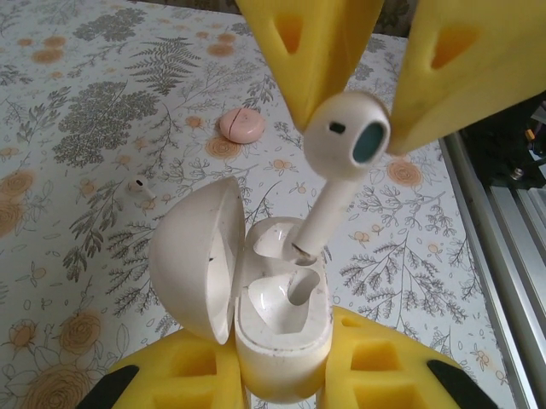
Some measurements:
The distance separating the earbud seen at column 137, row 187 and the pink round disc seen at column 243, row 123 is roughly 5.2 in.
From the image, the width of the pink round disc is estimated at 2.0 in.
